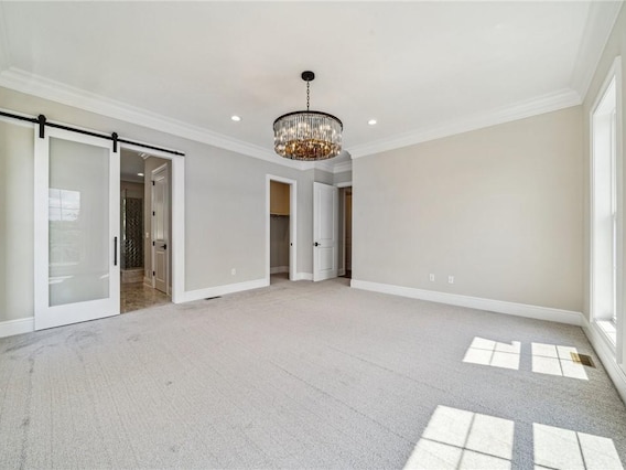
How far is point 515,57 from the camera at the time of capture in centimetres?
269

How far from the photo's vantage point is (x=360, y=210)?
543cm

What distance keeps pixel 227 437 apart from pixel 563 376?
2.45 metres

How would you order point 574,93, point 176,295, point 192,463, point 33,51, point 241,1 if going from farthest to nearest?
point 176,295 → point 574,93 → point 33,51 → point 241,1 → point 192,463

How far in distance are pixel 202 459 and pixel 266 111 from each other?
3.67m

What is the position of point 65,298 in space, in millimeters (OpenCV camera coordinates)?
(-2886, 739, 3317)

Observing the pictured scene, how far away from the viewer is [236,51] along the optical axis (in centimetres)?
255

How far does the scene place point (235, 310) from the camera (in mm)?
3898

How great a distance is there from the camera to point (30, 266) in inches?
122

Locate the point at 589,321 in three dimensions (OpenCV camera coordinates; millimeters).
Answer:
(2912, 913, 2981)

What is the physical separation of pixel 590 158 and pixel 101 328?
5.62m

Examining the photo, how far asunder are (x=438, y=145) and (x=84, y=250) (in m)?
5.09

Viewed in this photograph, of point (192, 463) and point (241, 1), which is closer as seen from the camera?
point (192, 463)

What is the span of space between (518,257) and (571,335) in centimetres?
107

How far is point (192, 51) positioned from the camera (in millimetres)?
2565

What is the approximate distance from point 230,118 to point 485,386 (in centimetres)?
419

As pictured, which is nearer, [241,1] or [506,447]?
[506,447]

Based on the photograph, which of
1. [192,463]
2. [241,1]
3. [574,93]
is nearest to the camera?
[192,463]

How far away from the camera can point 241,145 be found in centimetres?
511

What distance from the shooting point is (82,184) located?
11.3ft

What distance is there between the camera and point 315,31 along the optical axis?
7.53ft

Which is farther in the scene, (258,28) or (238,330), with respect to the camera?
(238,330)

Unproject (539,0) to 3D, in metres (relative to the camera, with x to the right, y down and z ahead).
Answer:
(1.62, -1.67, 2.02)
